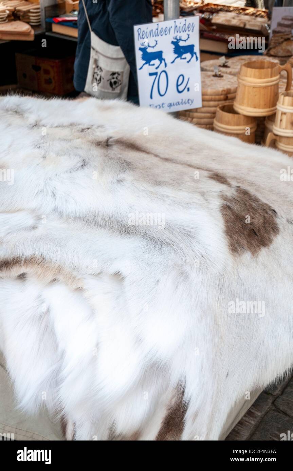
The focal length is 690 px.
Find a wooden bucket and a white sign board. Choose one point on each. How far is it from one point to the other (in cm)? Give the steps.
Wooden bucket: at (259, 87), depth: about 195.9 cm
White sign board: at (169, 64), depth: about 214.2 cm
Difference across the image: about 27.5 cm
Depth difference = 214.2 - 195.9 = 18.3 cm
Distance = sqrt(difference across the image^2 + depth difference^2) = sqrt(27.5^2 + 18.3^2) = 33.0 cm
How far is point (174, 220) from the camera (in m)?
1.60
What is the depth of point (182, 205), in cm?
162.4
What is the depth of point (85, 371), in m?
1.48
